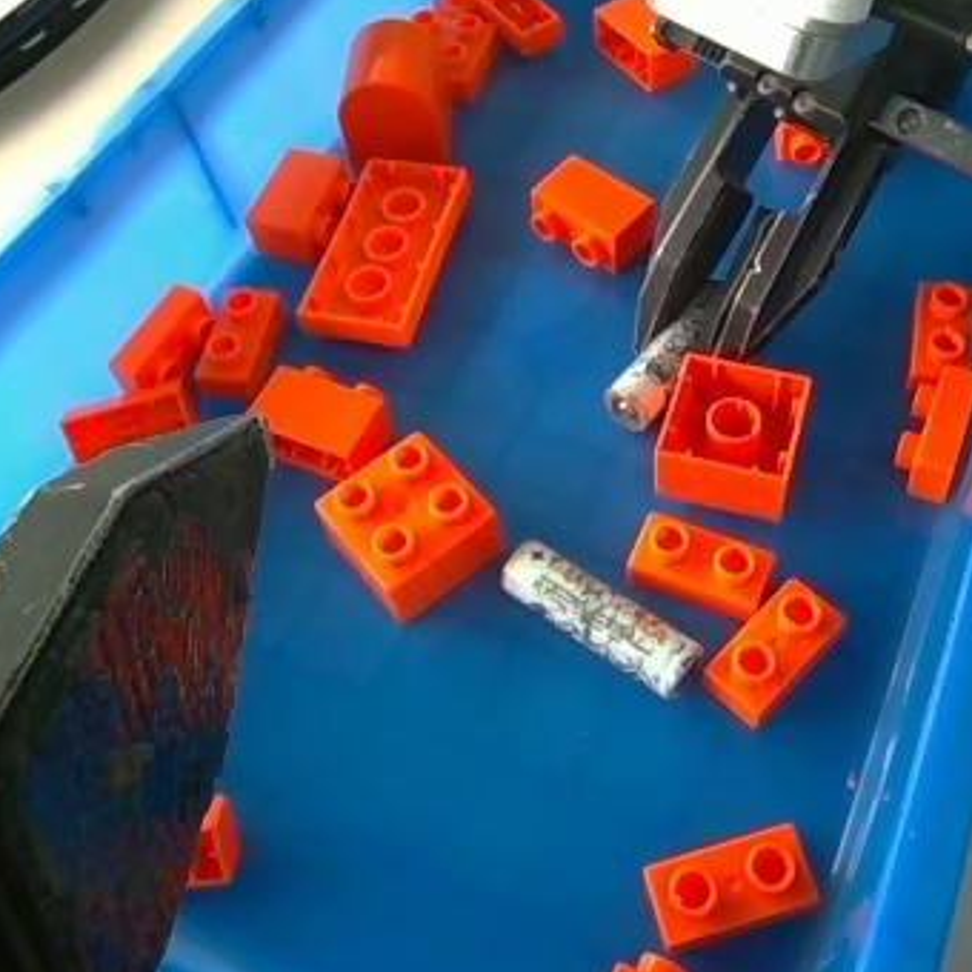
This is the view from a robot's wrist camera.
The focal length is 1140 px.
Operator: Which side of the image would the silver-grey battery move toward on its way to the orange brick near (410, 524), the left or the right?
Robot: Left
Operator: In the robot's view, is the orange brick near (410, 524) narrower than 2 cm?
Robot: No
